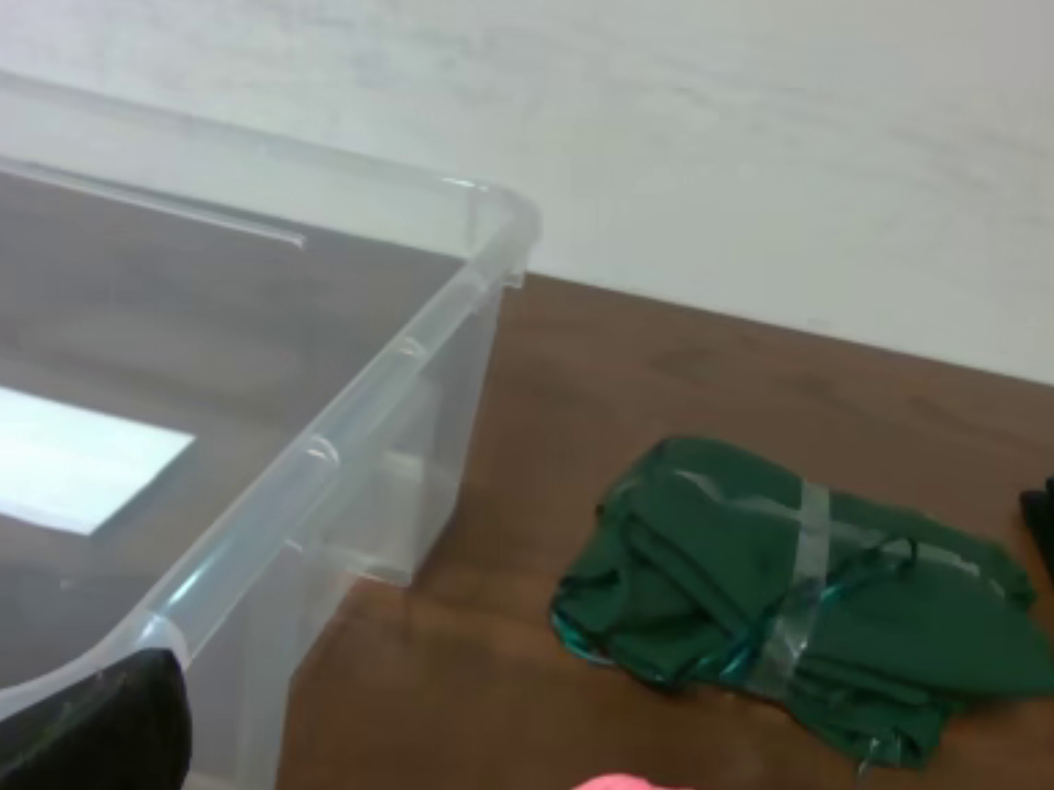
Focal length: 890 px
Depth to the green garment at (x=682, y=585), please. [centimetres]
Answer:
Roughly 31.5 centimetres.
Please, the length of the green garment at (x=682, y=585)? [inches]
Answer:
About 6.5 inches.
